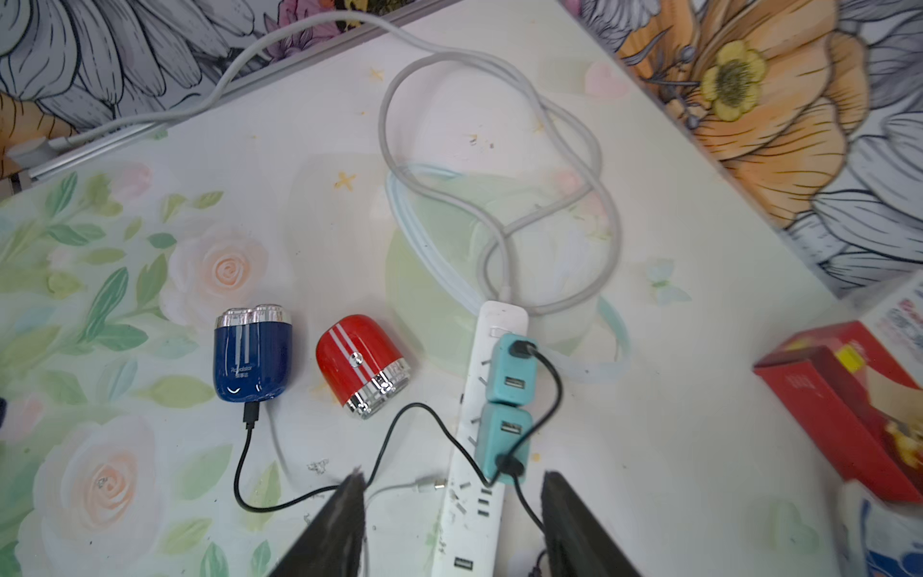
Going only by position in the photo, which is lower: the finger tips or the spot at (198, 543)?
The spot at (198, 543)
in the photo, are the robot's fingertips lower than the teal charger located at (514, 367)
Yes
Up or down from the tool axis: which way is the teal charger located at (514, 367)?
Down
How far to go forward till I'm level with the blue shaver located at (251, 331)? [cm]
Approx. 14.5 centimetres
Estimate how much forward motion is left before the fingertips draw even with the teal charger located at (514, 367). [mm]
Approx. 99 millimetres
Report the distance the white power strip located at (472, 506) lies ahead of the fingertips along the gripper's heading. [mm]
Approx. 77 millimetres
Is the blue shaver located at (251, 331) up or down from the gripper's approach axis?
Down
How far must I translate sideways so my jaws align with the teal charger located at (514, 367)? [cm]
3.6 centimetres to the right
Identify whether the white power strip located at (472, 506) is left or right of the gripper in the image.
Right
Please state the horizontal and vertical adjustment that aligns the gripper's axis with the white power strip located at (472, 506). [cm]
1.2 centimetres to the right and 12.6 centimetres down
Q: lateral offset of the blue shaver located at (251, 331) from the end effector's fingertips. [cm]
15.4 centimetres to the left
